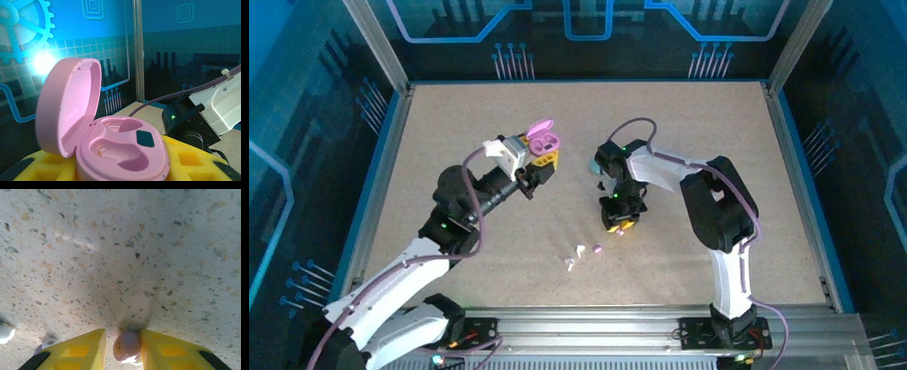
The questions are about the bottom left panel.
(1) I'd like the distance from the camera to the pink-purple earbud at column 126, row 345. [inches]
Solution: 3.3 inches
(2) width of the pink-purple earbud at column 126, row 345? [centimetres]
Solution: 1.7 centimetres
